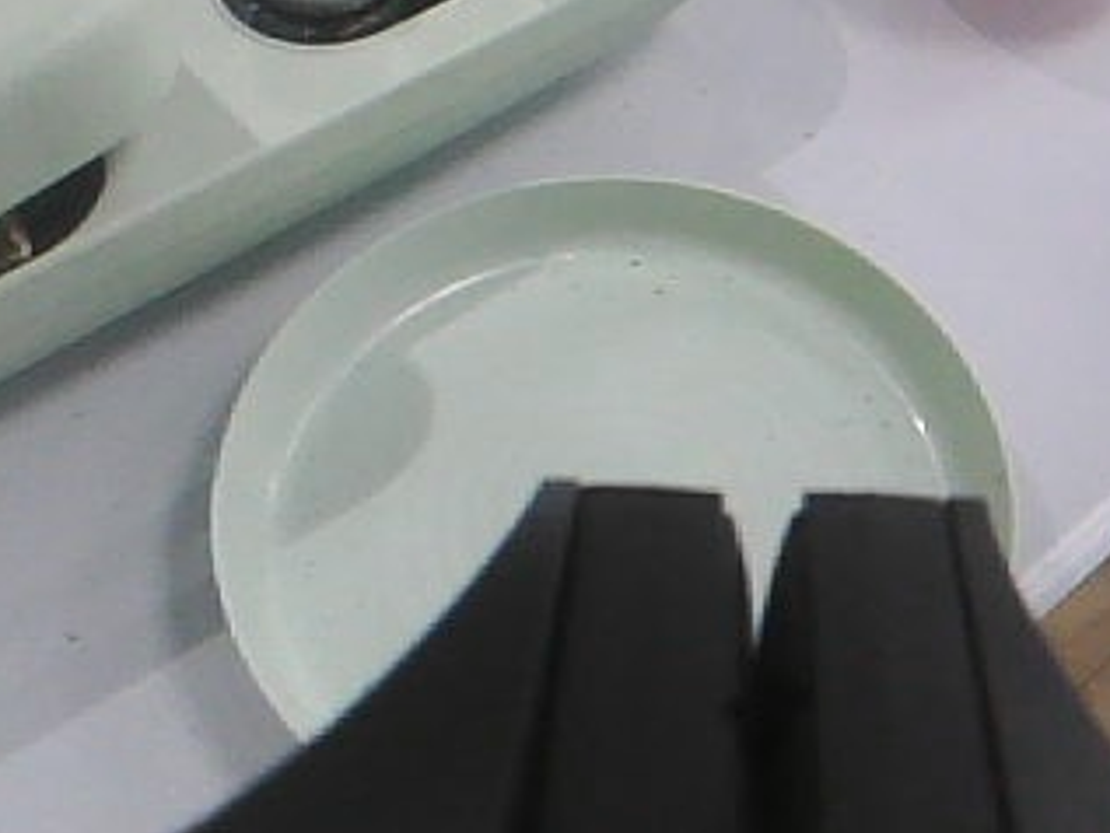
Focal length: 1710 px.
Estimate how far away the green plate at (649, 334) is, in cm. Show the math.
Real size ≈ 17.9 cm
Edge pixels: (214, 514), (931, 321)
Size in the image = √((931 − 214)² + (514 − 321)²) = 743 px
Distance from the camera = focal length × real size / size in the image = 1710 × 17.9 / 743 = 41.2 cm
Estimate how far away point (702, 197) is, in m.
0.457
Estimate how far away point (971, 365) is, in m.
0.432
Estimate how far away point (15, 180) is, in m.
0.354
